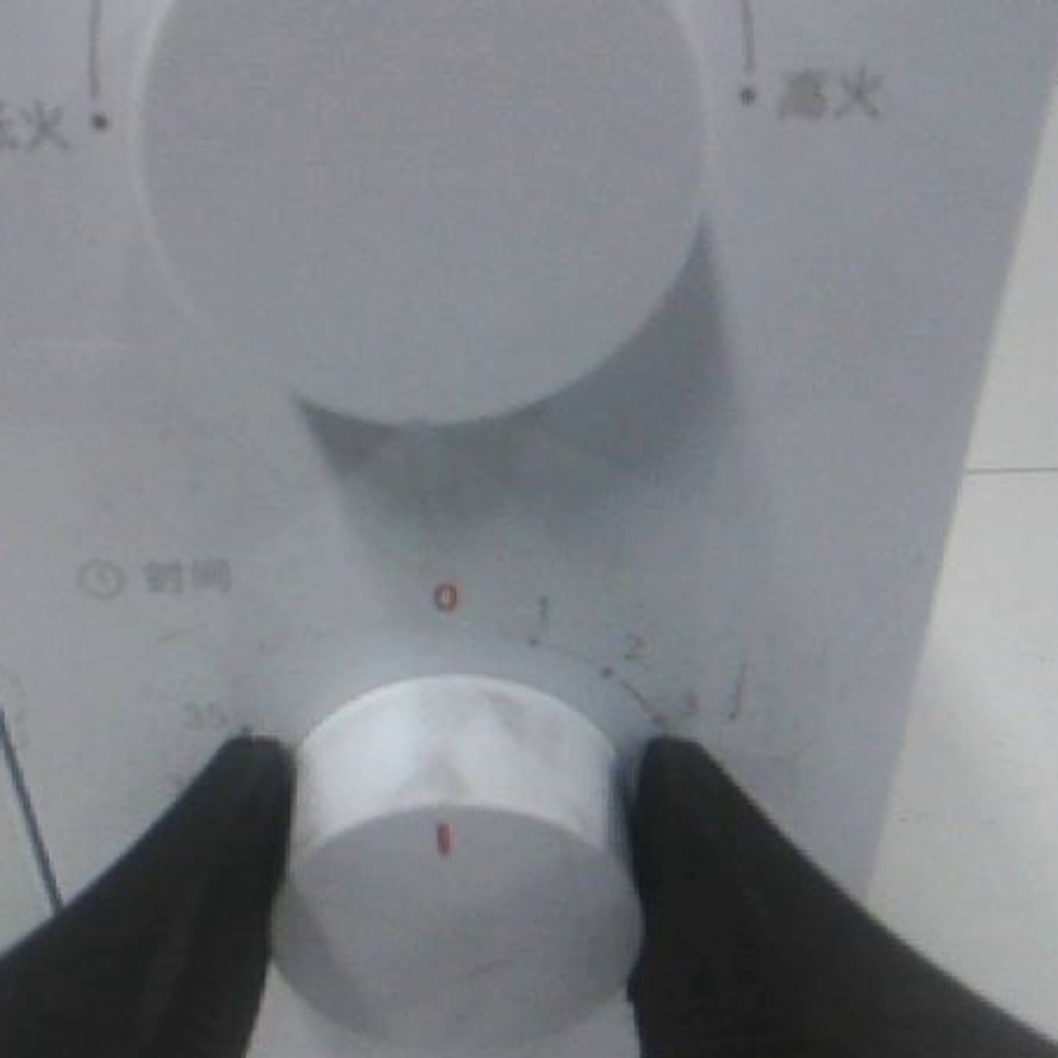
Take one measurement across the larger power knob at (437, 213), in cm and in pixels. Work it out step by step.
Actual size ≈ 3.5 cm
Edge pixels: (153, 213), (694, 213)
Size in pixels = 694 − 153 = 541 px
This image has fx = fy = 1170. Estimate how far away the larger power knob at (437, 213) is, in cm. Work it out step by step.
Depth = focal length × actual size / size in pixels = 1170 × 3.5 / 541 = 7.6 cm
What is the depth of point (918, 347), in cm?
9.8
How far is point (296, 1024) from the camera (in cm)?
14.1
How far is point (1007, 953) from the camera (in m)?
0.23
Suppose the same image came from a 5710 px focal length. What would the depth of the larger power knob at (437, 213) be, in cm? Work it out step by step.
Depth = focal length × actual size / size in pixels = 5710 × 3.5 / 541 = 36.9 cm
